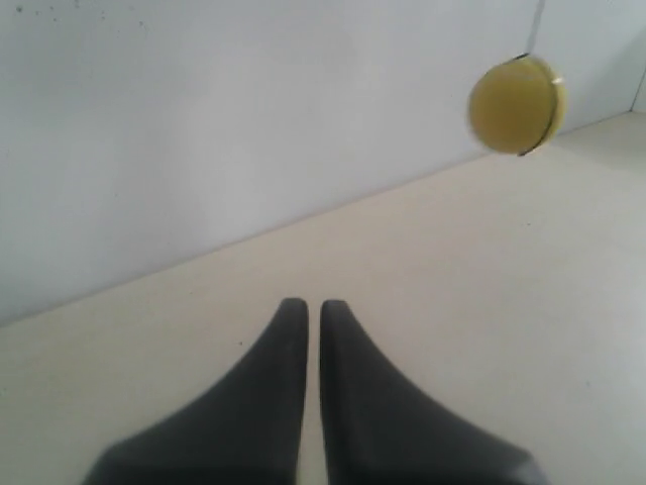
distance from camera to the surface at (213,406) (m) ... 0.069
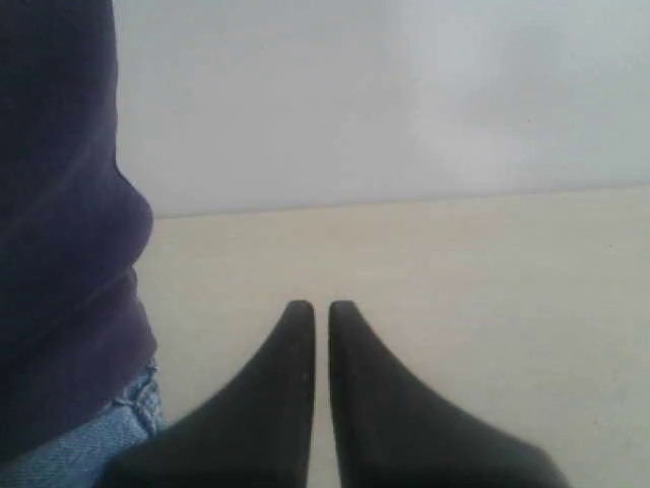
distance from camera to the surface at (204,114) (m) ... 0.595
